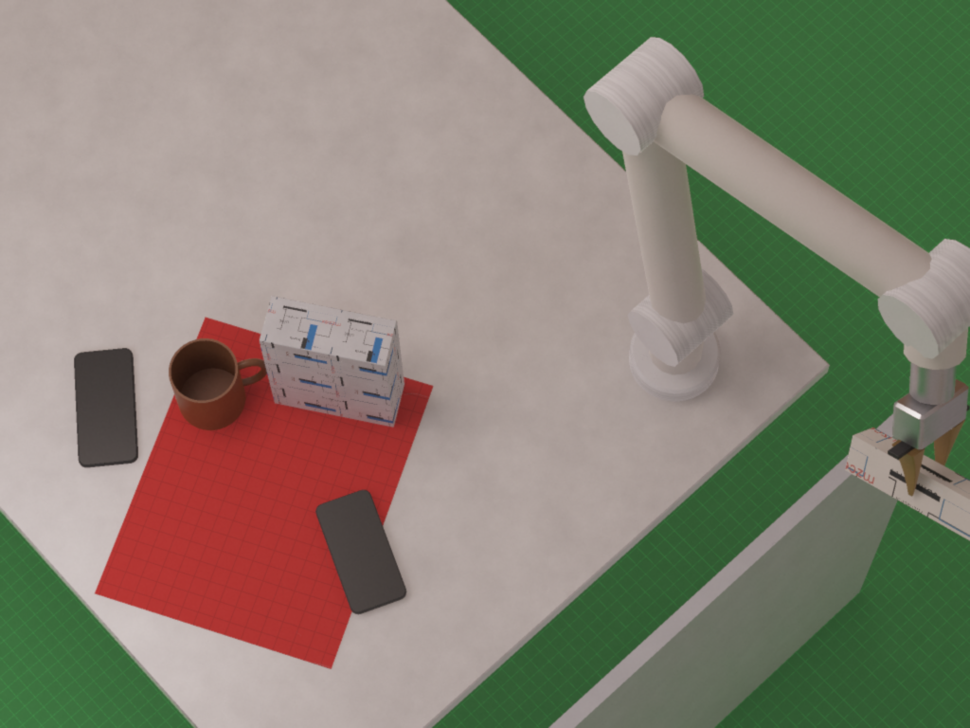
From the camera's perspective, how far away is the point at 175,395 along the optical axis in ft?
10.582

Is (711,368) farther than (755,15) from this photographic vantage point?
No

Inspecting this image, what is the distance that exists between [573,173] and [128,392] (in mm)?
657

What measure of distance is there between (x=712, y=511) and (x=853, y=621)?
271 mm

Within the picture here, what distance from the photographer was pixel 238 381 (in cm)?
321.9

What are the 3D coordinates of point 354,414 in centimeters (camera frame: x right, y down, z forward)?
(-16.6, 6.5, 326.8)

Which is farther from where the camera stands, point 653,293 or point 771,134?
point 771,134

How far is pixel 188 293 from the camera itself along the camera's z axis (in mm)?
3356

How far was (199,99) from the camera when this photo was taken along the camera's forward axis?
3464 mm

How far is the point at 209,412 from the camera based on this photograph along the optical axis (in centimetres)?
322.4

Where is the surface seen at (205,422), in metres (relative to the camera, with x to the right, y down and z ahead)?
(-0.356, 0.074, 3.255)

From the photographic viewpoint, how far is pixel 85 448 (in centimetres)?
326.7

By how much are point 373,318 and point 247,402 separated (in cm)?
27.4

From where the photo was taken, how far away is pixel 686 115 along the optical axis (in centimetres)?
274.9

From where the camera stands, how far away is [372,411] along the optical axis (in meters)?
3.243

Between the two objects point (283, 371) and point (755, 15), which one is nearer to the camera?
point (283, 371)

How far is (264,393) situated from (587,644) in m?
0.798
